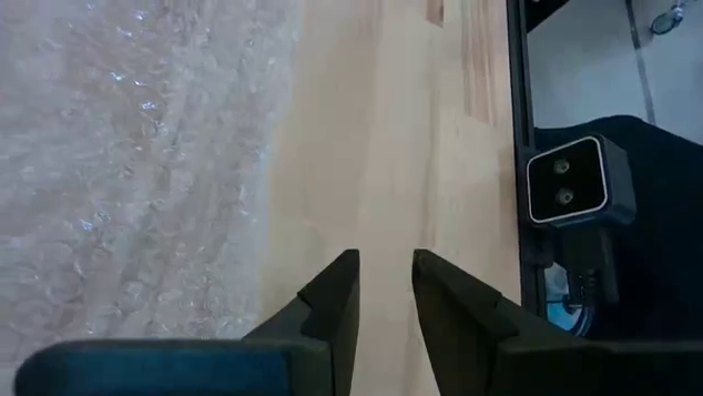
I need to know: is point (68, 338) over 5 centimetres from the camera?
Yes

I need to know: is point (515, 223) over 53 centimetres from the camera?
No

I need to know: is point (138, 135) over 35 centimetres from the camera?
No

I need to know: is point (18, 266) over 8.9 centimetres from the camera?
Yes

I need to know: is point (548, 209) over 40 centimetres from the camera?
No

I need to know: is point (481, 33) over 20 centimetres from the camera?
Yes

